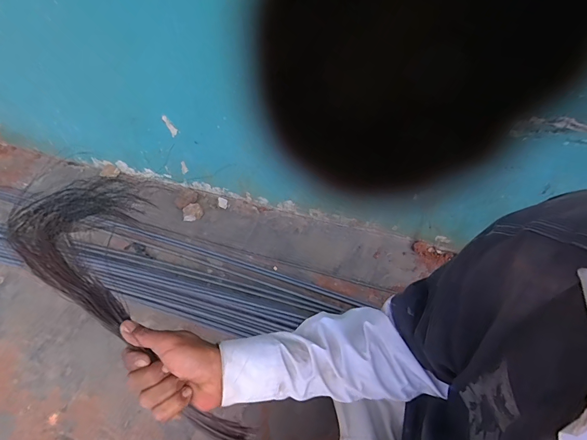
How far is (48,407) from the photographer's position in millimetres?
878

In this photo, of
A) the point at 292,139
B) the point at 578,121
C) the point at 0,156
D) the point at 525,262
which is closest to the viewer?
the point at 525,262

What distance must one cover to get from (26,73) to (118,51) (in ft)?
1.464

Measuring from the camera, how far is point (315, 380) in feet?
1.321

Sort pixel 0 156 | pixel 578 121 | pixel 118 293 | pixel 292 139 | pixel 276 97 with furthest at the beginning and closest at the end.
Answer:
pixel 0 156 → pixel 118 293 → pixel 292 139 → pixel 276 97 → pixel 578 121

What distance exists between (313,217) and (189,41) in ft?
2.037

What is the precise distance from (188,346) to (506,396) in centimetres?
29.9

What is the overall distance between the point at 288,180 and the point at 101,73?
601mm

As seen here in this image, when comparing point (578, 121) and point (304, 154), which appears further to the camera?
point (304, 154)

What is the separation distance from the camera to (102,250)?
1121 mm

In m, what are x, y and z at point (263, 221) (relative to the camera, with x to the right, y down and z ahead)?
(-0.103, 0.004, 1.174)

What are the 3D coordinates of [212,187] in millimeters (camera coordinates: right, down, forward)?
(-284, -115, 1215)

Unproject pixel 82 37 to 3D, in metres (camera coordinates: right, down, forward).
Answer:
(-0.543, -0.472, 0.896)

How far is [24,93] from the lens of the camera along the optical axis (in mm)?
1182

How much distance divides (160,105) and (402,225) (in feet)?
2.583

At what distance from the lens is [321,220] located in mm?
1151

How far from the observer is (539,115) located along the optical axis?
0.644m

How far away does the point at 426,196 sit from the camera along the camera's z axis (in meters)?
0.936

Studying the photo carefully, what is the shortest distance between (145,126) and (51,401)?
31.11 inches

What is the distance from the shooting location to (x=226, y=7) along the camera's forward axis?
70.4cm

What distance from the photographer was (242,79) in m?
0.835

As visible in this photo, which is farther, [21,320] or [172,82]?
[21,320]

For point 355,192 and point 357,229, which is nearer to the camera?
point 355,192
